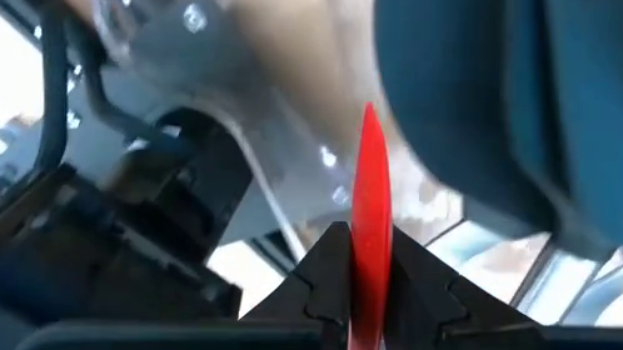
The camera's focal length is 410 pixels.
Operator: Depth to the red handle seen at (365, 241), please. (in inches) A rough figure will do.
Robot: Around 3in.
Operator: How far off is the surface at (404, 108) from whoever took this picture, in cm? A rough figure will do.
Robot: It's roughly 12cm from the lens.
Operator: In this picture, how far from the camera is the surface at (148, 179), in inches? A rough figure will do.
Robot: About 6in from the camera.
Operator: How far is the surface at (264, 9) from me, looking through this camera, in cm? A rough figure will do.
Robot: That's 18cm.
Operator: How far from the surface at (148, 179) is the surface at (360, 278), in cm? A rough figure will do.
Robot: Estimated: 10cm.
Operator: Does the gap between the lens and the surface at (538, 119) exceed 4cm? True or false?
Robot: true
